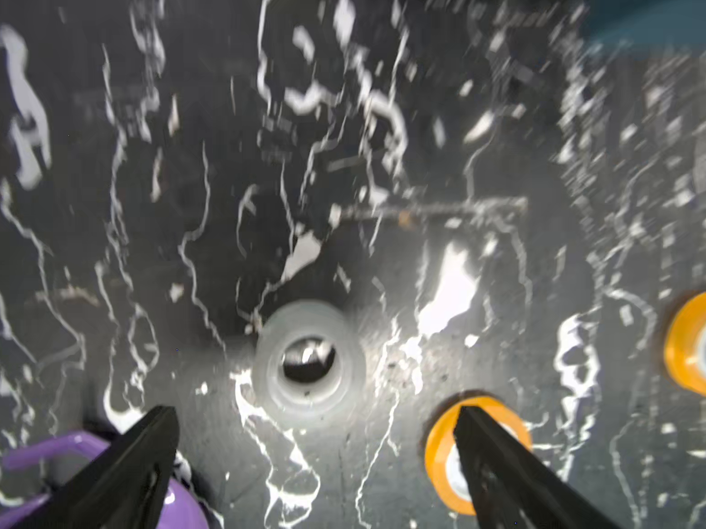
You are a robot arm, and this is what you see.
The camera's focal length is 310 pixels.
- left-right and up-down from the gripper's centerline to the purple rake @ (48, 452): Left 11 centimetres / down 4 centimetres.
